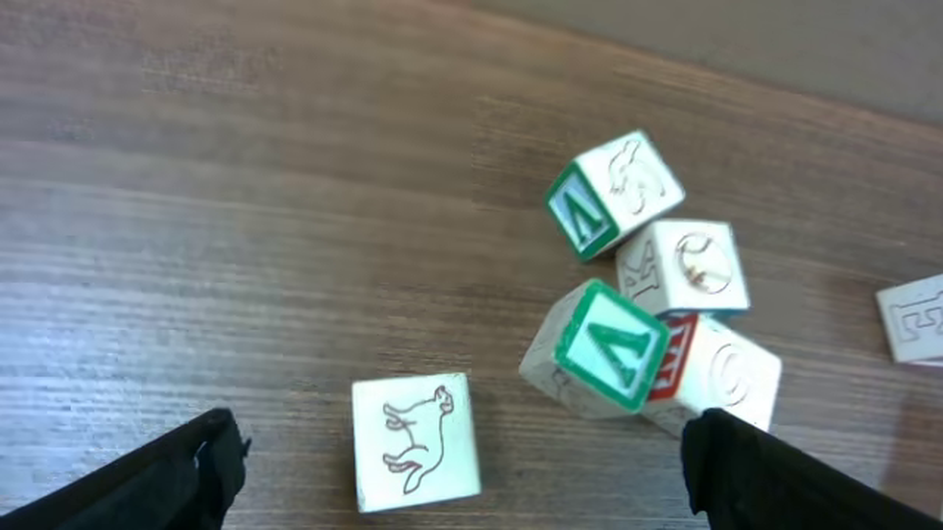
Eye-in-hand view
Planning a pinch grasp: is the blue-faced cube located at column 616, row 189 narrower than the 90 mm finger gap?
yep

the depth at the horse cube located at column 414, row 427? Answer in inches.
About 4.7 in from the camera.

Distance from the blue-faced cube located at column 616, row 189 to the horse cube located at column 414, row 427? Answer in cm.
~9.9 cm

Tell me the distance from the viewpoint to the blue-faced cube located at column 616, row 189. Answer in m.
The blue-faced cube located at column 616, row 189 sits about 0.159 m away.

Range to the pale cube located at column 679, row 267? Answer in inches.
Depth: 6.0 in.

